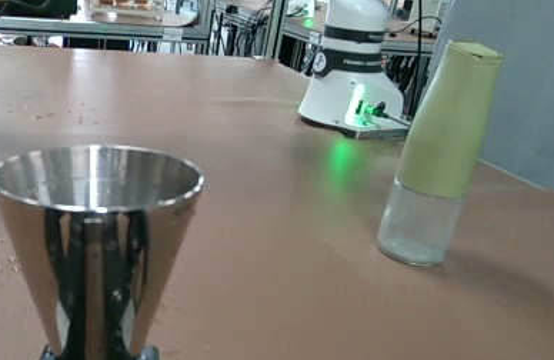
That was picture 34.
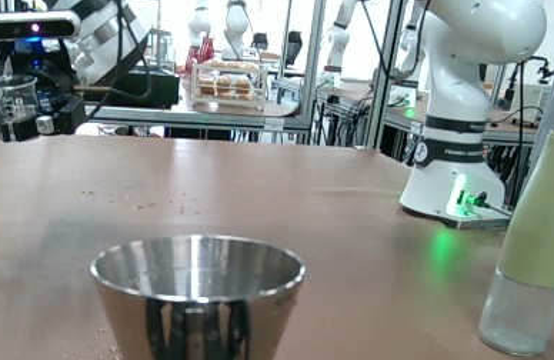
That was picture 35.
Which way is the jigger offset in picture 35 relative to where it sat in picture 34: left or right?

Right.

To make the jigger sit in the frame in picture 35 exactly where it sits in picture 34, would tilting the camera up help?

No.

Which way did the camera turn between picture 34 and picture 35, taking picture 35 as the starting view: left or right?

Right.

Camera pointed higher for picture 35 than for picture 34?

Yes.

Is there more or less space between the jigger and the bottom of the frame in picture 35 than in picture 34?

Less.

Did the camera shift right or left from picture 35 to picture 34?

Right.

